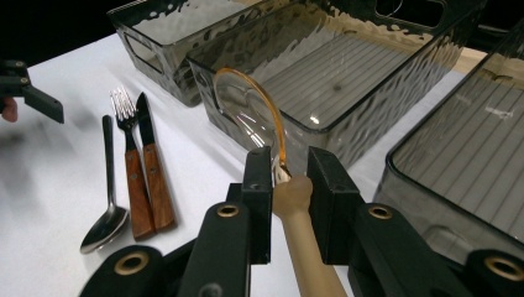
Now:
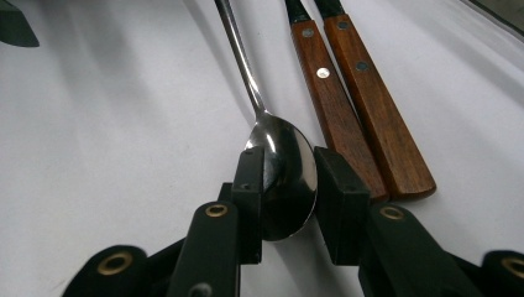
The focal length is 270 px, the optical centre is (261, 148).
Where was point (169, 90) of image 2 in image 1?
[53, 201]
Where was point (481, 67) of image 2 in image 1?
[217, 158]
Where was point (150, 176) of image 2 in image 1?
[32, 253]
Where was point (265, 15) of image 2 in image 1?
[116, 148]
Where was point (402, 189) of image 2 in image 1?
[156, 226]
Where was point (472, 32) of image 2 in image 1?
[217, 141]
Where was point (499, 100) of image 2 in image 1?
[221, 173]
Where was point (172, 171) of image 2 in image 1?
[47, 247]
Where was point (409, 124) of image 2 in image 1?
[178, 194]
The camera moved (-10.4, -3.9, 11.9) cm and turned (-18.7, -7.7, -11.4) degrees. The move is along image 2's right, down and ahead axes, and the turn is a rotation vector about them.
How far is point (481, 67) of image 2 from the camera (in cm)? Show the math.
Same point in image 1: (217, 158)
Lens distortion: small
Without the rotation = (217, 158) rotated by (18.7, 7.7, 11.4) degrees = (260, 63)
Parallax in x = 260 - 481 = -221 px
Pixels from centre = 260 - 261 = -1 px
Depth = (focal length · move right - pixels from centre · move ahead) / parallax = (270 · (-10.4) - (-1) · 11.9) / (-221) = (-2808 - (-11.9)) / (-221) = -2796.1 / (-221) = 12.7 cm
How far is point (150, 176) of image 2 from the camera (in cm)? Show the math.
Same point in image 1: (32, 253)
Lens distortion: small
Without the rotation = (32, 253) rotated by (18.7, 7.7, 11.4) degrees = (90, 118)
Parallax in x = 90 - 150 = -60 px
Pixels from centre = 90 - 261 = -171 px
Depth = (focal length · move right - pixels from centre · move ahead) / parallax = (270 · (-10.4) - (-171) · 11.9) / (-60) = (-2808 - (-2034.9)) / (-60) = -773.1 / (-60) = 12.9 cm
